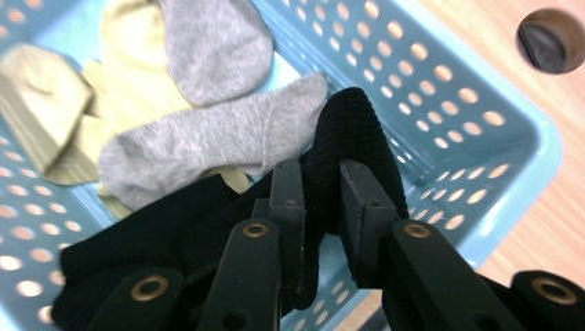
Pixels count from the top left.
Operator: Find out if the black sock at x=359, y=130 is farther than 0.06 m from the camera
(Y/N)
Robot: Y
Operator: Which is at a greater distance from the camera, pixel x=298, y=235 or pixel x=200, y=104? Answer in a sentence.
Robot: Looking at pixel x=298, y=235 and pixel x=200, y=104, the one further back is pixel x=200, y=104.
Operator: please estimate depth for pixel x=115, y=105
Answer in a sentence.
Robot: Relative to the camera, pixel x=115, y=105 sits at a depth of 0.203 m.
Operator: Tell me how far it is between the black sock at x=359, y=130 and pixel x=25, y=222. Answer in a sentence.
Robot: In the real scene, the black sock at x=359, y=130 and pixel x=25, y=222 are separated by 0.176 m, point to point.
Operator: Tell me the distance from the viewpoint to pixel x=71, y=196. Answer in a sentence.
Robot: The distance from the camera to pixel x=71, y=196 comes out to 0.199 m.
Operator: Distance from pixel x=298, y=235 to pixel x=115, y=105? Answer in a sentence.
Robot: Taking depth into account, pixel x=115, y=105 and pixel x=298, y=235 are 0.185 m apart.
